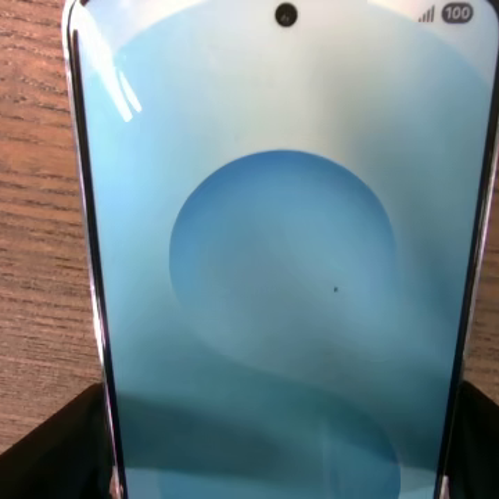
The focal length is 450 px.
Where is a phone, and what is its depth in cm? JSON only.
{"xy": [289, 119], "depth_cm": 6.9}
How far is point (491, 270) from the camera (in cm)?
9.1
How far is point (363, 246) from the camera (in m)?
0.074
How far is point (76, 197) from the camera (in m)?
0.087
